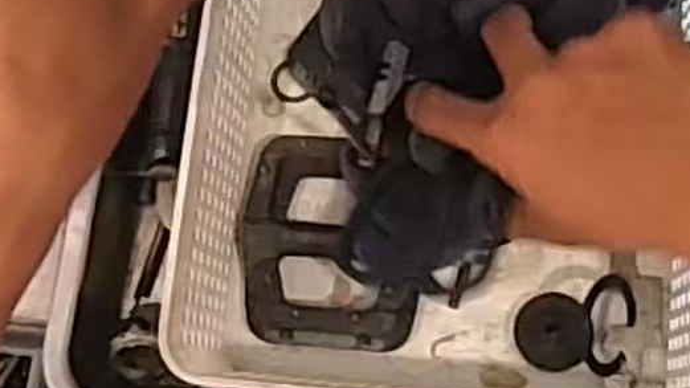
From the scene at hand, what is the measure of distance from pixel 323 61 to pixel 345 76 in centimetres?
1.4

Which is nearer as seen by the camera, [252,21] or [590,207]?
[590,207]

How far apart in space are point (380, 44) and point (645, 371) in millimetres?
213

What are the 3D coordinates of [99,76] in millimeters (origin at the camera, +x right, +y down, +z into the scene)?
(-53, -26, 220)

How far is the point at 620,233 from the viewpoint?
1.335 ft

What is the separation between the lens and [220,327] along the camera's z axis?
52.1 centimetres

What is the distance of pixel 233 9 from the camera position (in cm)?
52.0

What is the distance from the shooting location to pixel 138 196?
57.0 centimetres

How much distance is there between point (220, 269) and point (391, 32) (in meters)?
0.15

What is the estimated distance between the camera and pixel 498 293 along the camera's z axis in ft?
1.71

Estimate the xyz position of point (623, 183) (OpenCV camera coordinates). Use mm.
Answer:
(109, -4, 400)

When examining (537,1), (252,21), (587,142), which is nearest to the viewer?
(587,142)

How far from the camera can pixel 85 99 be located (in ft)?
0.72

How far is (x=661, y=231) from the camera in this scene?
0.40 m

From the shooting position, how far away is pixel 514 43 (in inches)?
17.52

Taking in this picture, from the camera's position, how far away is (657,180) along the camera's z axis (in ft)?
1.29

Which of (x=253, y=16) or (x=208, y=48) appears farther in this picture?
(x=253, y=16)

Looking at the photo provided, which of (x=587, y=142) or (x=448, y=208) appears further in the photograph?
(x=448, y=208)

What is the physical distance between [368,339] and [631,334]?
130 mm

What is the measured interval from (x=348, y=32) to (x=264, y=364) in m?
0.18

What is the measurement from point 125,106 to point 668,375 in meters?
0.35

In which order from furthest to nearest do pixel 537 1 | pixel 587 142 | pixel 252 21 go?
pixel 252 21 > pixel 537 1 > pixel 587 142

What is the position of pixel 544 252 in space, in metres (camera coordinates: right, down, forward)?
(0.103, 0.030, 0.523)
